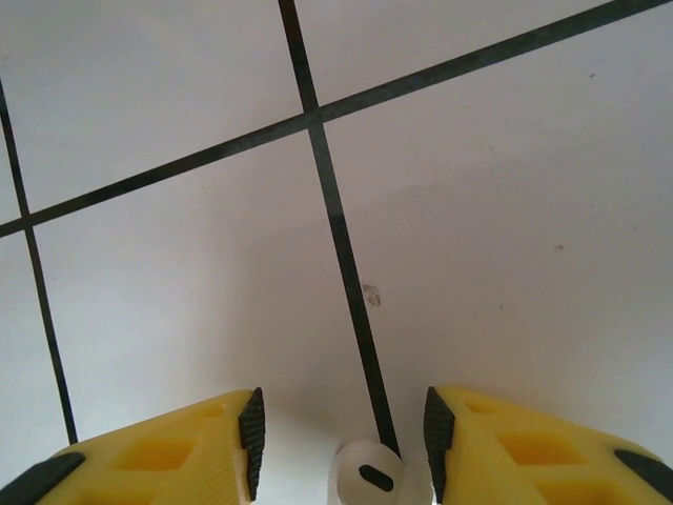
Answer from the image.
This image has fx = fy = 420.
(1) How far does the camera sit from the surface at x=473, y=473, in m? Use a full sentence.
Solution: The surface at x=473, y=473 appears at a camera distance of 0.063 m.
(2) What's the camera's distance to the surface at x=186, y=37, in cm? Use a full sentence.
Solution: In this image, the depth of the surface at x=186, y=37 is roughly 10.9 cm.
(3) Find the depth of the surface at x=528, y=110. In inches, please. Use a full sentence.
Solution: The distance between the lens and the surface at x=528, y=110 is 3.3 in.
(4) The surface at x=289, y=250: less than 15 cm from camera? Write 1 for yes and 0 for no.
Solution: 1
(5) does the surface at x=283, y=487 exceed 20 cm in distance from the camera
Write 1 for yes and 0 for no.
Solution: 0
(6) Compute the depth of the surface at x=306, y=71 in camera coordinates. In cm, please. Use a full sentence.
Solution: The distance between the lens and the surface at x=306, y=71 is 9.9 cm.
